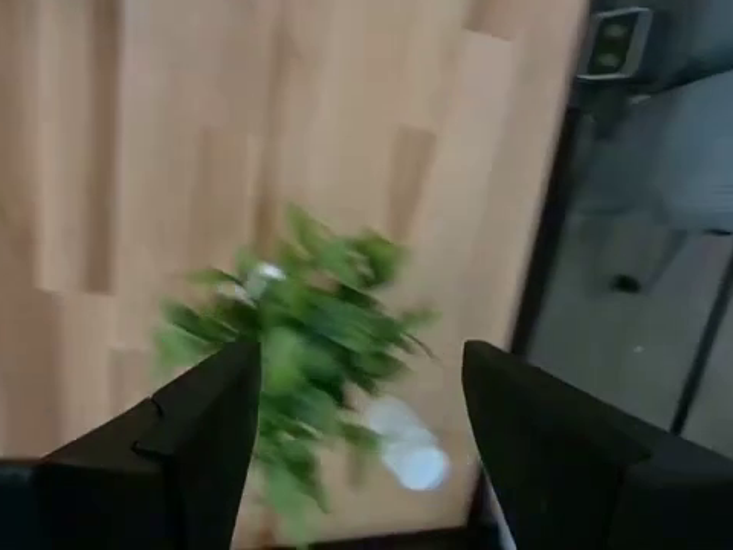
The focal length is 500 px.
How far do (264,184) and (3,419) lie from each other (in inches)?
9.30

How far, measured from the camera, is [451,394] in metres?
0.439

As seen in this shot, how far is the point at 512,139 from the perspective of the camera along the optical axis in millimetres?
392

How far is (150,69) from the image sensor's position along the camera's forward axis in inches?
11.33

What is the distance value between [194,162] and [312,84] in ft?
0.305

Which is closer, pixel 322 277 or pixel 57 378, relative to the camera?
pixel 322 277

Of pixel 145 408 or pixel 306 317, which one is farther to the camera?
pixel 306 317

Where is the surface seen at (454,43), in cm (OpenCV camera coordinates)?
(6.1, -16.3, 35.4)

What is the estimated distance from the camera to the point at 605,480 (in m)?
0.064

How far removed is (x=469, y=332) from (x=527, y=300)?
0.197ft

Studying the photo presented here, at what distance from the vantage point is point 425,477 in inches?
14.22

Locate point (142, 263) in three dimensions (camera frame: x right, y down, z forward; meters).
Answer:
(-0.148, -0.008, 0.316)

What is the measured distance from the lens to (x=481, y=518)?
19.46 inches

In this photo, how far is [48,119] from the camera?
27.4 cm

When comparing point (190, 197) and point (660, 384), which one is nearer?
point (190, 197)

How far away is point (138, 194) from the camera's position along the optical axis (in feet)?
0.997

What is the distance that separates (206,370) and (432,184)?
0.315m
